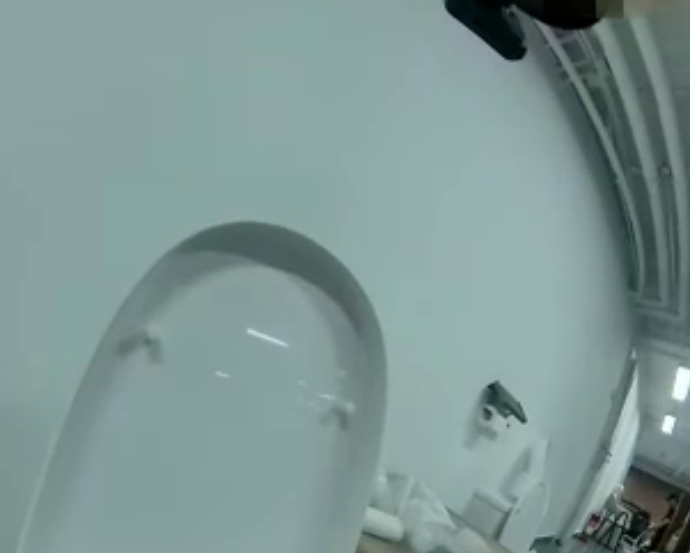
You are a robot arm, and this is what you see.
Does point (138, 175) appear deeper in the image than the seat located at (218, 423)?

Yes

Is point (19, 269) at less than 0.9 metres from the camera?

Yes

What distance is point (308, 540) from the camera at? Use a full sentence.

Along the camera's viewing axis, point (308, 540) is 35.2 centimetres out.

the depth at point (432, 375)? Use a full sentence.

Along the camera's viewing axis, point (432, 375) is 101.7 centimetres out.

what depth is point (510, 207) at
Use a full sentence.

Relative to the camera, point (510, 207) sits at a depth of 128.0 centimetres.

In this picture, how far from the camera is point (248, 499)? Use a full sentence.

From where the picture was taken, point (248, 499) is about 32.2 centimetres away.

